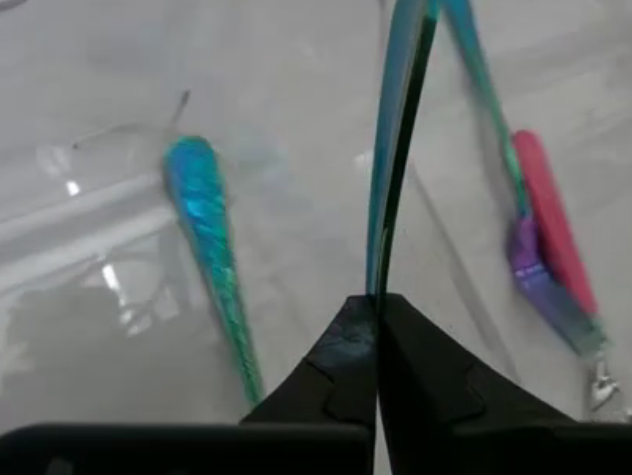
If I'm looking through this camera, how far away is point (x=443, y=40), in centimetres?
Close to 24.4 cm.
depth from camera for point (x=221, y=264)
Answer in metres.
Depth: 0.178 m.
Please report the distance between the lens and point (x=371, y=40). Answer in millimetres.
Maybe 226 mm.
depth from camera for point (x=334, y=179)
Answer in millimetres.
I'd estimate 208 mm.
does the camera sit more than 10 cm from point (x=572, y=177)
Yes
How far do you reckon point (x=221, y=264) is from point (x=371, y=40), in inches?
The distance is about 4.8 in.
